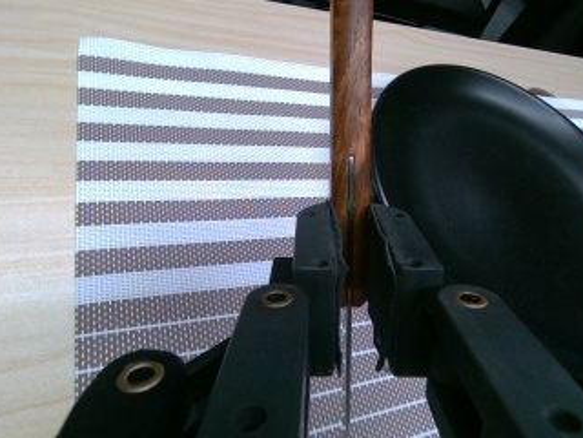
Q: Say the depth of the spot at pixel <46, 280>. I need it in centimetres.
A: 15.7 centimetres.
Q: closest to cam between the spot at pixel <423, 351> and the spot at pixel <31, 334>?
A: The spot at pixel <423, 351>.
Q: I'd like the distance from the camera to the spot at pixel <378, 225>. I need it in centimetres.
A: 9.4 centimetres.
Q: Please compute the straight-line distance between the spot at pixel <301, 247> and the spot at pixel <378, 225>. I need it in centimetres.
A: 2.1 centimetres.
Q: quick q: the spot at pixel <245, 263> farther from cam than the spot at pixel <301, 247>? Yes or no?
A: Yes.
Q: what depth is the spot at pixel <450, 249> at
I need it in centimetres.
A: 21.3 centimetres.
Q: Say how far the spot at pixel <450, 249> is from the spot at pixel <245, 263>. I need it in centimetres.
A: 11.3 centimetres.
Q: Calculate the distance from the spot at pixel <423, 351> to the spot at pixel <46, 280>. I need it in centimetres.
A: 14.3 centimetres.
